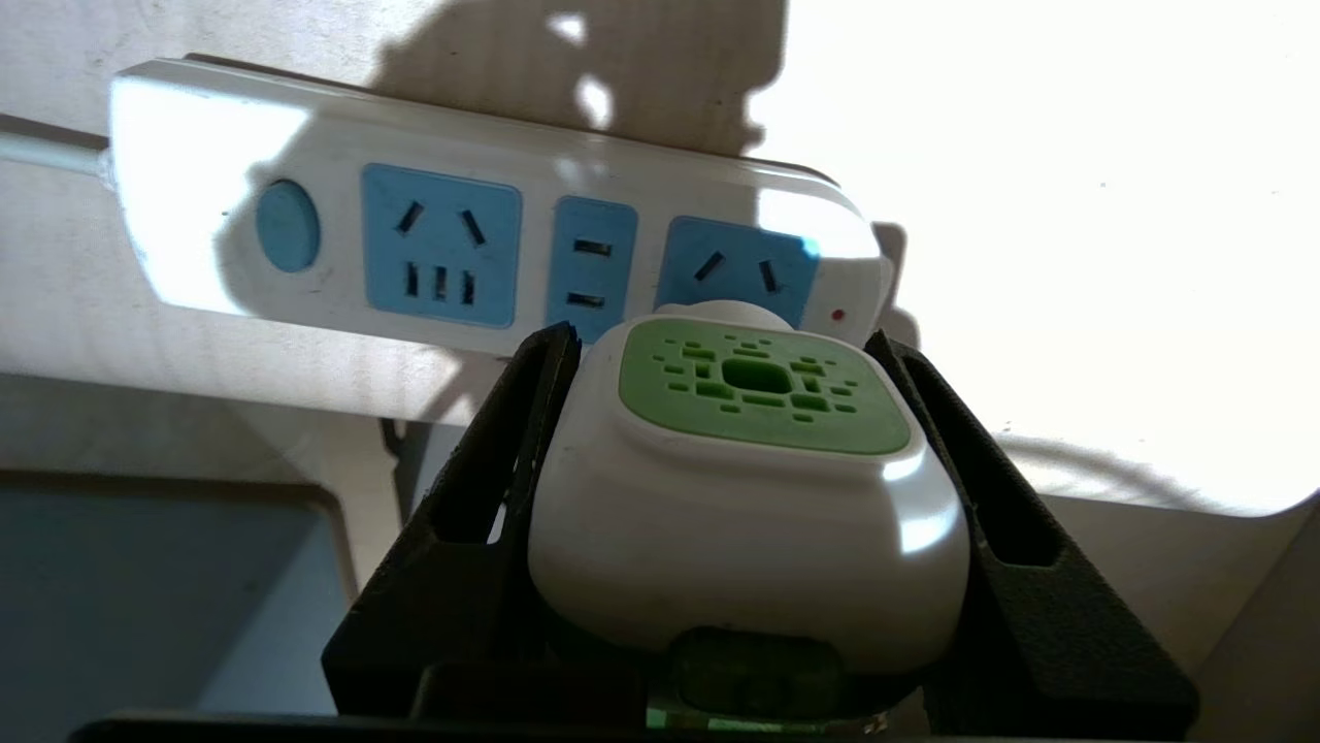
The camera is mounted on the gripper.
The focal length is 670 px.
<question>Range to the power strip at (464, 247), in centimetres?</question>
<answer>Approx. 13.3 cm</answer>
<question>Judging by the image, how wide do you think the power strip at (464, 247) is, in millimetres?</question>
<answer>Approx. 47 mm</answer>
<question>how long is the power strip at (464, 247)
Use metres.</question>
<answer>Approx. 0.155 m</answer>
